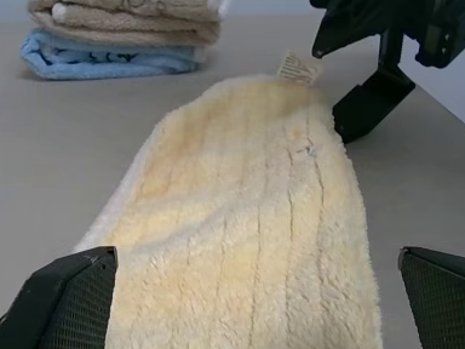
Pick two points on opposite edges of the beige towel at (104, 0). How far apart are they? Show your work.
Real size ~ 15.4 cm
Edges: (29, 0), (230, 0)
Size in the image = 230 - 29 = 201 px
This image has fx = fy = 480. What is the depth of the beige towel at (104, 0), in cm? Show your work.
Depth = focal length * real size / size in the image = 480 * 15.4 / 201 = 36.8 cm
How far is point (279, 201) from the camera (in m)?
0.195
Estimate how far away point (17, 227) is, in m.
0.215
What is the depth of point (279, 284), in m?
0.149
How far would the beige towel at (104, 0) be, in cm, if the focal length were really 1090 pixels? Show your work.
Depth = focal length * real size / size in the image = 1090 * 15.4 / 201 = 83.5 cm
